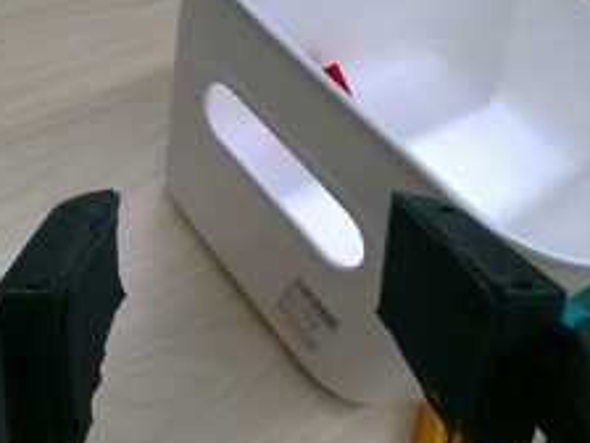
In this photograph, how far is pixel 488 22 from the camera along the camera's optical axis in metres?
0.389

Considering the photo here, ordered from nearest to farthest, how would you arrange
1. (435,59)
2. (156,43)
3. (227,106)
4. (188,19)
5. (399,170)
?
(399,170) < (188,19) < (227,106) < (156,43) < (435,59)

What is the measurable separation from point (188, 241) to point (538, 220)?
0.211 meters

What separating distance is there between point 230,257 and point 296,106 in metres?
0.106

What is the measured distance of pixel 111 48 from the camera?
0.355 meters

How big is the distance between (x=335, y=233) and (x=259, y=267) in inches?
3.13

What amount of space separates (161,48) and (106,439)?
0.808 feet

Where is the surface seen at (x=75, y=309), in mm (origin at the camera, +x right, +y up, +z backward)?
(-29, -12, -72)

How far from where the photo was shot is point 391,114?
0.383 metres

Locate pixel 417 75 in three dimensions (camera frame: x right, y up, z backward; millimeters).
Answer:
(82, 101, -407)

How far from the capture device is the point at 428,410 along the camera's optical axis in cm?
26.8

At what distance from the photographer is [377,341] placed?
0.686ft

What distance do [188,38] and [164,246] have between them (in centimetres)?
11.6

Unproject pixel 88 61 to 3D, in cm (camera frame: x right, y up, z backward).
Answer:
(-13.0, 10.1, -34.3)

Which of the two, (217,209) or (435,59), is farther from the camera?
(435,59)

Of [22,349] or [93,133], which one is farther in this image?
[93,133]

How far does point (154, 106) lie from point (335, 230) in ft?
0.430

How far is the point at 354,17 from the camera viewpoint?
34.0 cm

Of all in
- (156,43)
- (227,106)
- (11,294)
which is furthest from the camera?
(156,43)

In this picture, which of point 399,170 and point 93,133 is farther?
point 93,133

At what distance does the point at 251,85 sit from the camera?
19.0 cm

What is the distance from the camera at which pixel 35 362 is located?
0.071 metres

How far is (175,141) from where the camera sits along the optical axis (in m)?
0.259
